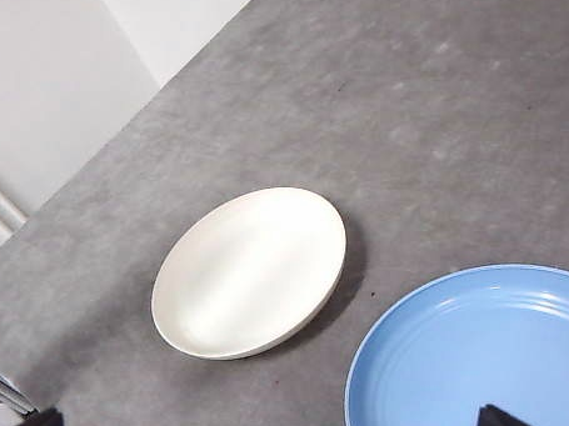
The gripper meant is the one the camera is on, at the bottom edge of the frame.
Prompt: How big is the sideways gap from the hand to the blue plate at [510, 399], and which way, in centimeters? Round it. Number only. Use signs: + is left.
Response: -16

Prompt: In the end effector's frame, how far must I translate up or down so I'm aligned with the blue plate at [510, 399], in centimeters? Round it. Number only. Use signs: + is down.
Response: 13

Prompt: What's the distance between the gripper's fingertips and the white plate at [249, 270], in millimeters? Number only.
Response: 430

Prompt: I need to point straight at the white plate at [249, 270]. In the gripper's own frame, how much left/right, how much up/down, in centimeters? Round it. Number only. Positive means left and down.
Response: 2, 11

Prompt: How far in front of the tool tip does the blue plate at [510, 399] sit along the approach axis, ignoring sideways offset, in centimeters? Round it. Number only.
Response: 22

